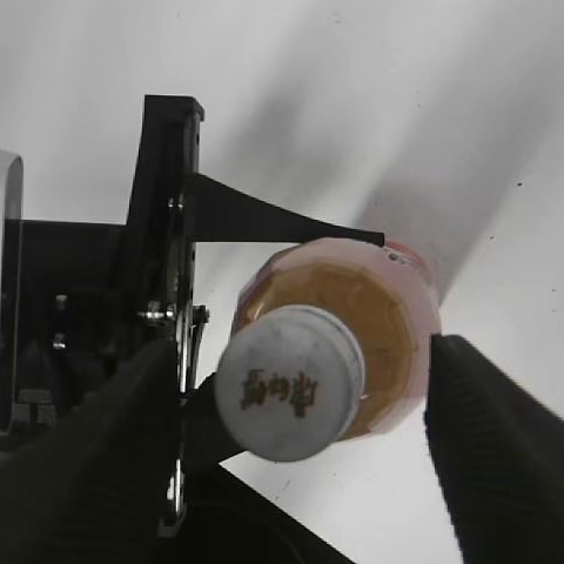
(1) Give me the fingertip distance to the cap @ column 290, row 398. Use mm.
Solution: approx. 6 mm
